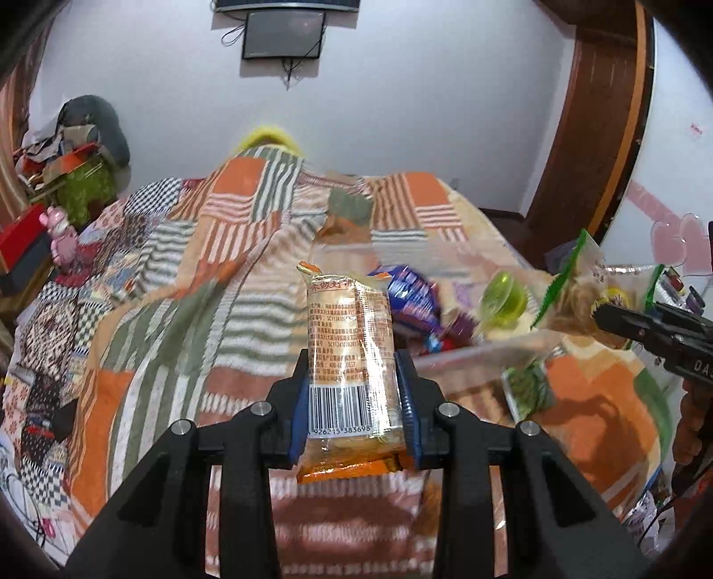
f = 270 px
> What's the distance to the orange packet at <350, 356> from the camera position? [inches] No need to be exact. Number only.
4
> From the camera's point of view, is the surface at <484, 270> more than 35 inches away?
no
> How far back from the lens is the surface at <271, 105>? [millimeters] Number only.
1171
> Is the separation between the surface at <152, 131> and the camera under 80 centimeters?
no
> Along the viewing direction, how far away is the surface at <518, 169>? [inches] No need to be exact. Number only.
71
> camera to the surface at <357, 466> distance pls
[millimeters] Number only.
84
